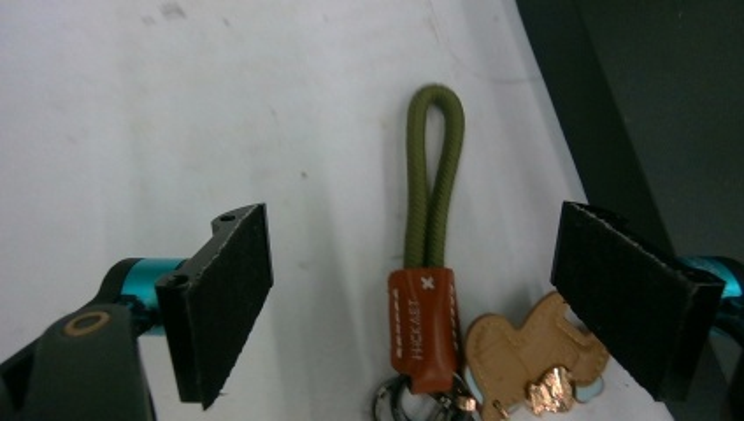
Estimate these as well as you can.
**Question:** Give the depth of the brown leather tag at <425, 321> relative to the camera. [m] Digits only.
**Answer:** 0.119

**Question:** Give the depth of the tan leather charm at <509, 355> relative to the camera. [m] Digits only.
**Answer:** 0.123

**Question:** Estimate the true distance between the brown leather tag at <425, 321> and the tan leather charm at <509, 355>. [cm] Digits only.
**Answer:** 3.0

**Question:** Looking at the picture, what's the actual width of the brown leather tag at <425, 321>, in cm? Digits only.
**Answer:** 2.1

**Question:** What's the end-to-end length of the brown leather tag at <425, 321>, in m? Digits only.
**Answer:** 0.038

